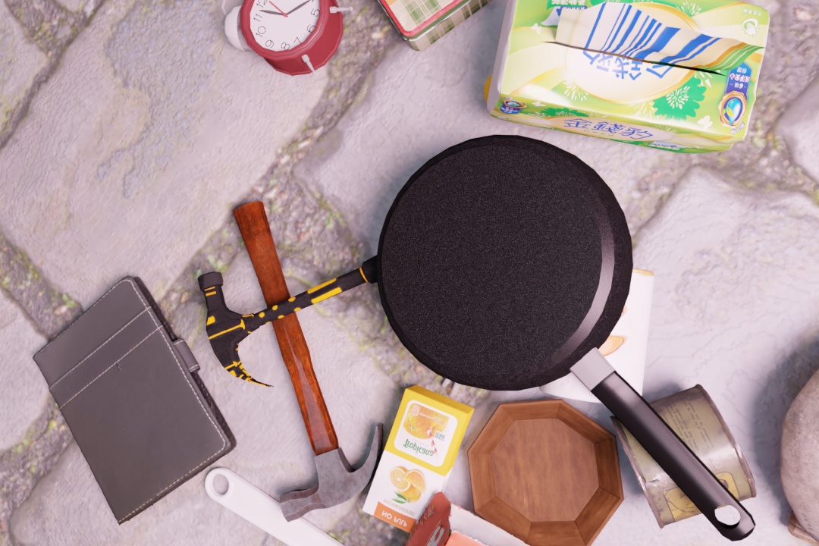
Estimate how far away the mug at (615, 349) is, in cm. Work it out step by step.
Edges: (653, 272), (556, 397)
Actual size: about 12.9 cm
Apparent size = sqrt((653 - 556)^2 + (397 - 272)^2) = 158 px
Focal length: about 700 px
Distance from the camera = focal length * actual size / apparent size = 700 * 12.9 / 158 = 57.2 cm
